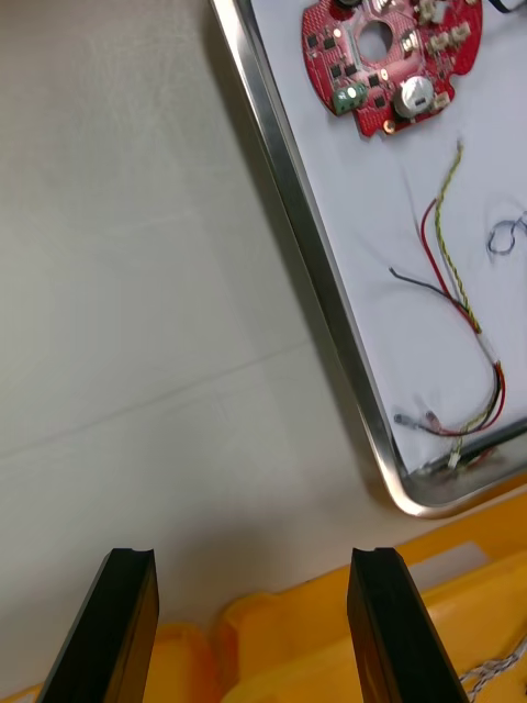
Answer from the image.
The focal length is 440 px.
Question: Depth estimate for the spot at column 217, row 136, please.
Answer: 0.229 metres

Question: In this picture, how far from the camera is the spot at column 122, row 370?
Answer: 0.249 metres

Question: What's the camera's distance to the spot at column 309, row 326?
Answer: 0.261 metres

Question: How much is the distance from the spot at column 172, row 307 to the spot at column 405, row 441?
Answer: 0.175 metres

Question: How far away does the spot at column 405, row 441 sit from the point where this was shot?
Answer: 0.288 metres

